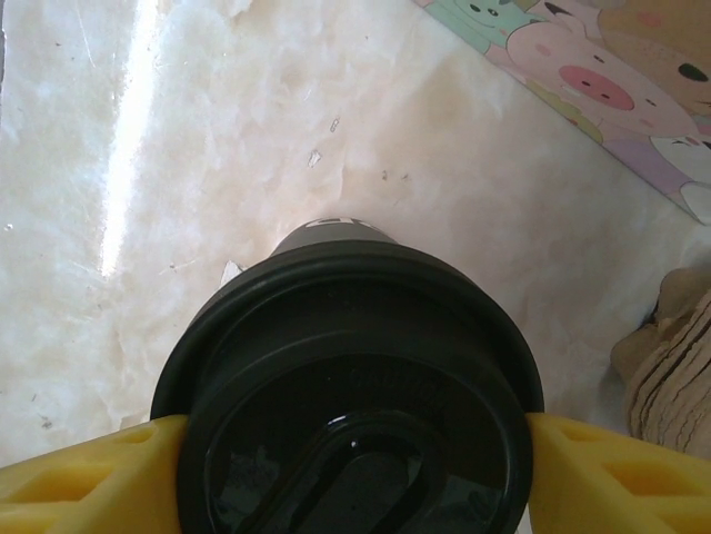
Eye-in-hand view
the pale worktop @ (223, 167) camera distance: 18 centimetres
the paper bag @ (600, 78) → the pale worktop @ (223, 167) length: 14 centimetres
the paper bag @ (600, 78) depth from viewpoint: 14 centimetres
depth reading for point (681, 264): 22 centimetres
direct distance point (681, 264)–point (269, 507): 23 centimetres
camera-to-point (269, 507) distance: 8 centimetres
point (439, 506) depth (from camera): 8 centimetres
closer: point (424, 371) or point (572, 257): point (424, 371)
